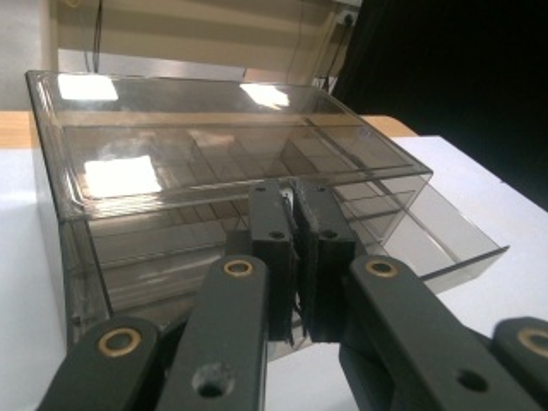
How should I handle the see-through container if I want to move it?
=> Support it from underneath with a gentle grip, since a hard squeeze could scratch or crack it.
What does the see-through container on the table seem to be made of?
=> It seems to be made of smoky, transparent plastic.
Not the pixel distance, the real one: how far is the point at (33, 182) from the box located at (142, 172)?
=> 6.8in
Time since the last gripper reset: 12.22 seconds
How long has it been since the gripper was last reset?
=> 12.22 seconds
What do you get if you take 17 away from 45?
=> 28
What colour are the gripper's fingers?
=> The gripper's fingers are dark grey, close to black.
